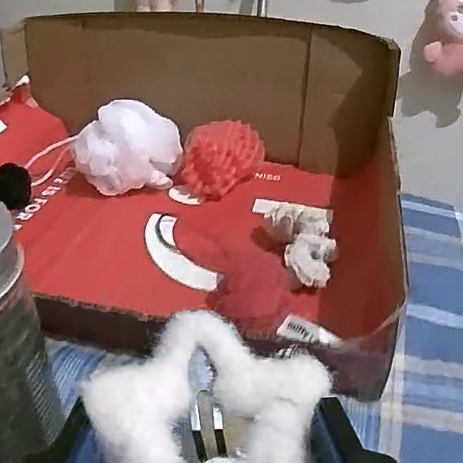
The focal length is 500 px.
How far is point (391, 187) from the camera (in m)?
0.299
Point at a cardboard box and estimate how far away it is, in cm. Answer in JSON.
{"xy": [314, 88], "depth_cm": 40.3}
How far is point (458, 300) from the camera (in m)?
0.319
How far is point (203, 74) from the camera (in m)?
0.424
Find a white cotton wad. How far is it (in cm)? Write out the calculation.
Pixel: (129, 147)
Edges: (73, 154), (180, 137)
Apparent span = √((180 - 73)² + (154 - 137)²) = 108 px
Real span ≈ 8.8 cm
Depth = focal length · real span / apparent span = 500 · 8.8 / 108 = 40.7 cm
